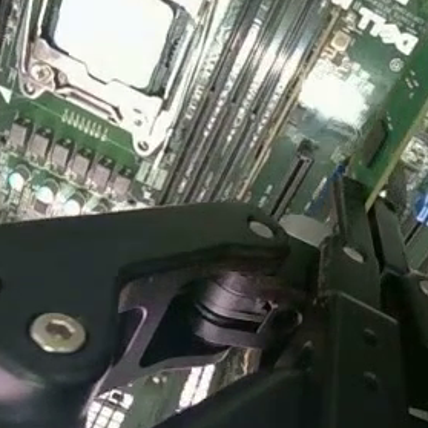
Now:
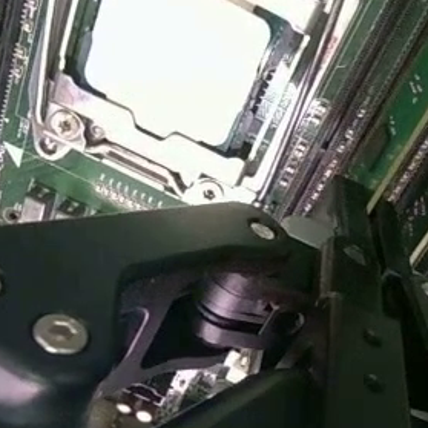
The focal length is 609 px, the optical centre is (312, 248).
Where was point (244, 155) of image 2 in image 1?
[161, 96]
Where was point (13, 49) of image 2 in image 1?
[6, 21]
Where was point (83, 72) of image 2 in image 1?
[53, 37]
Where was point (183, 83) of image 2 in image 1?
[119, 46]
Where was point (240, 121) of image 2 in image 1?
[156, 72]
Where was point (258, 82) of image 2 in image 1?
[168, 46]
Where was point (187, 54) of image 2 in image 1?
[121, 26]
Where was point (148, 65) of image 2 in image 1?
[95, 33]
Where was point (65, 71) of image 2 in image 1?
[41, 36]
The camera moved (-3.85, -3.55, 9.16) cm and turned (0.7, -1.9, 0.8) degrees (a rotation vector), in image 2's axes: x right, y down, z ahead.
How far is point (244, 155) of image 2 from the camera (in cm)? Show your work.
In image 1: (161, 96)
Lens distortion: small
Without the rotation = (161, 96) rotated by (-0.7, 1.9, -0.8) degrees = (181, 107)
Shift in x = 181 - 244 = -63 px
Pixels from centre = 181 - 312 = -131 px
Depth = (focal length × move right - pixels from centre × move ahead) / shift = (609 × (-3.85) - (-131) × 9.16) / (-63) = (-2344.65 - (-1199.96)) / (-63) = -1144.69 / (-63) = 18.2 cm
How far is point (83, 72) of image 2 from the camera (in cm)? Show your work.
In image 1: (53, 37)
Lens distortion: small
Without the rotation = (53, 37) rotated by (-0.7, 1.9, -0.8) degrees = (75, 51)
Shift in y = 51 - 72 = -21 px
Pixels from centre = 51 - 248 = -197 px
Depth = (focal length × move down - pixels from centre × move ahead) / shift = (609 × (-3.55) - (-197) × 9.16) / (-21) = (-2161.95 - (-1804.52)) / (-21) = -357.43 / (-21) = 17.0 cm
